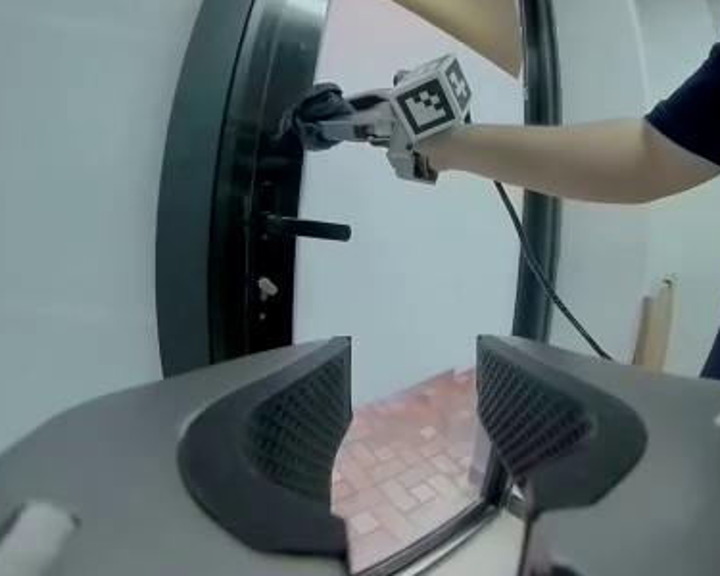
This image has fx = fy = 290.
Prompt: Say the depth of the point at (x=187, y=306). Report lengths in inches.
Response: 13.7

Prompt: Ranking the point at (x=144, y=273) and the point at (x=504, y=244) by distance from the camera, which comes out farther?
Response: point at (x=504, y=244)

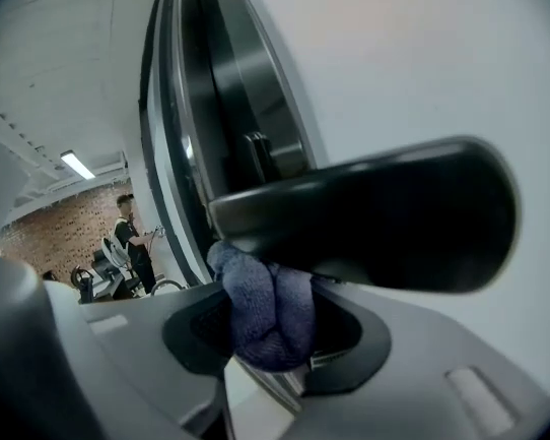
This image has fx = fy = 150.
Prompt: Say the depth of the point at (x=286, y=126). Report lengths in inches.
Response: 3.8

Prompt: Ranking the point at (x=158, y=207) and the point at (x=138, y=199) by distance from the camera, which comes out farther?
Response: point at (x=138, y=199)

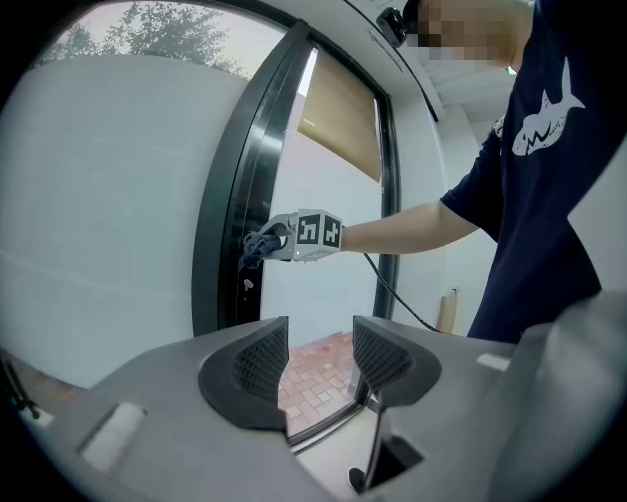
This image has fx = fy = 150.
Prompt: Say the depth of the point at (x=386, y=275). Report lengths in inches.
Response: 36.0

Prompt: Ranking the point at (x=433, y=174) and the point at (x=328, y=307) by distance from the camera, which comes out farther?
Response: point at (x=433, y=174)

